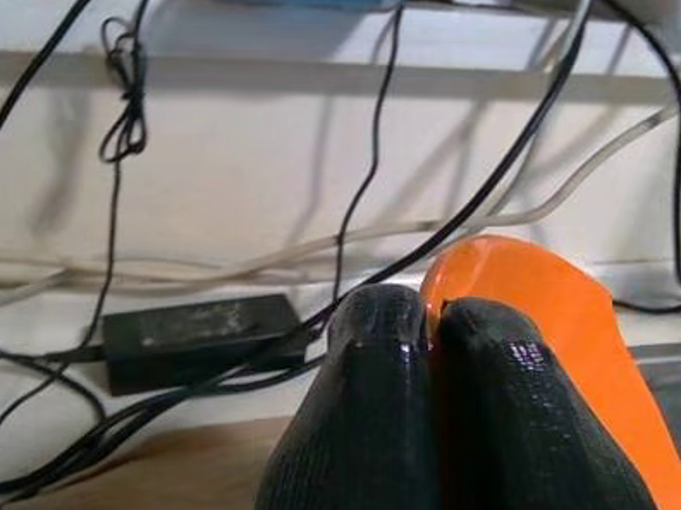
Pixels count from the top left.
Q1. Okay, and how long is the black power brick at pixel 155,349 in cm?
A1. 11.9 centimeters

